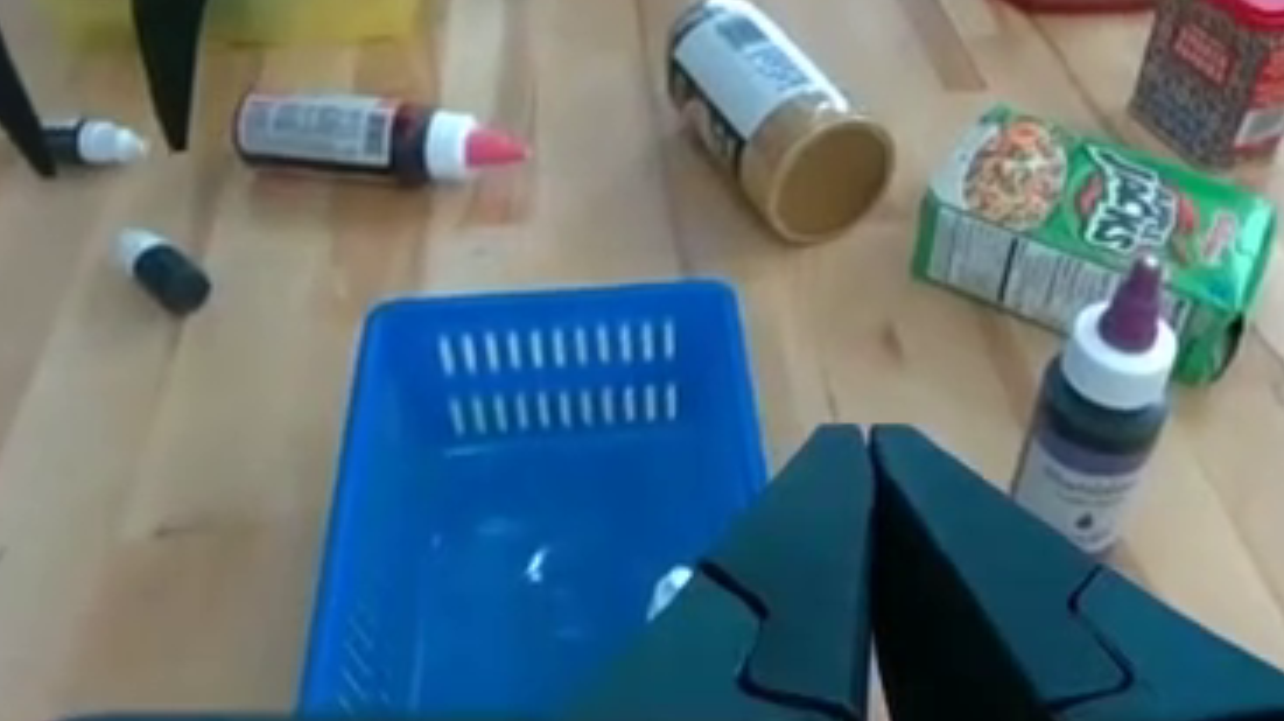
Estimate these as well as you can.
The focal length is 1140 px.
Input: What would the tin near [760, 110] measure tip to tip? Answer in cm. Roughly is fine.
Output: Approximately 12 centimeters.
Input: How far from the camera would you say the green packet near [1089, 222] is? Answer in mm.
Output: I'd say 421 millimeters.
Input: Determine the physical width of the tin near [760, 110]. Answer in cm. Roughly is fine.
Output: Roughly 5 centimeters.
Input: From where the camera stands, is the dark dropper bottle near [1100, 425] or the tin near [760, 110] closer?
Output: The closer one is the dark dropper bottle.
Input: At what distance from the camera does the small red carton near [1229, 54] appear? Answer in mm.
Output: The depth is 490 millimeters.
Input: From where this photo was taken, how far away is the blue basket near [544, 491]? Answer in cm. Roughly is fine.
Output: Its depth is about 37 centimeters.
